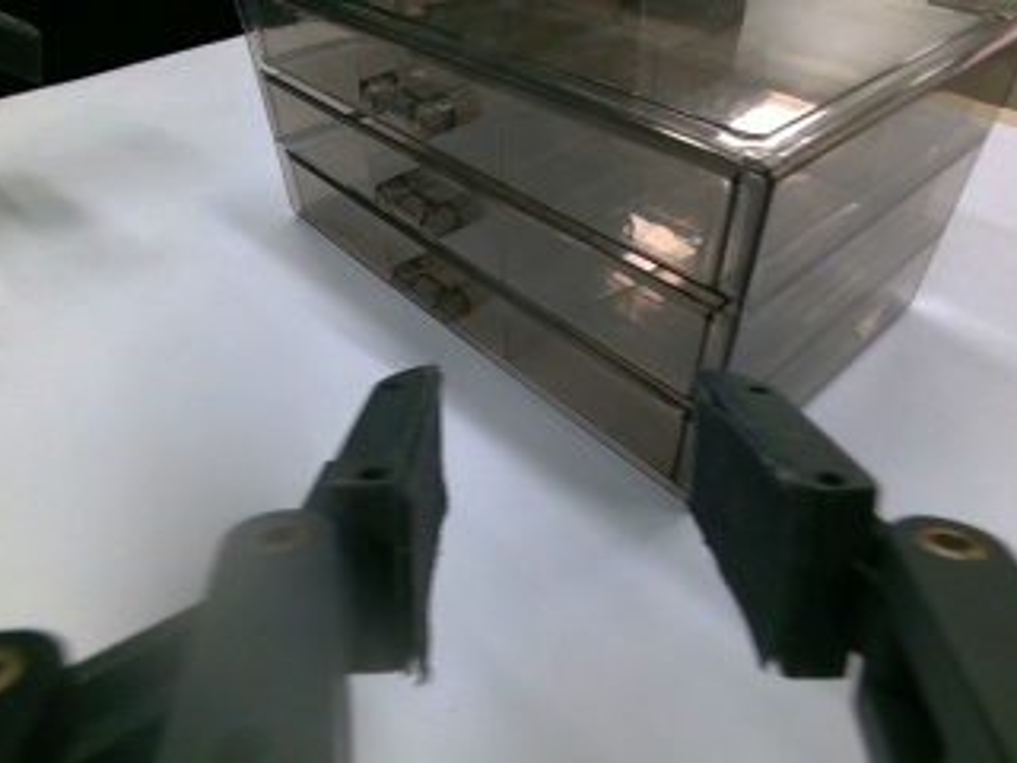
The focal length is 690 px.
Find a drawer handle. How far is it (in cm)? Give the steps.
Pixel: (436, 106)
Edge pixels: (407, 124), (426, 76)
Size in the image = √((426 - 407)² + (124 - 76)²) = 52 px
Physical size ≈ 1.6 cm
Distance = focal length × physical size / size in the image = 690 × 1.6 / 52 = 21.2 cm
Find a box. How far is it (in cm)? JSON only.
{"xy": [646, 182], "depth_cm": 15.3}
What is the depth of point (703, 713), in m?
0.155
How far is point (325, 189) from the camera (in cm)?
28.4
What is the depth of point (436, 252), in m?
0.237
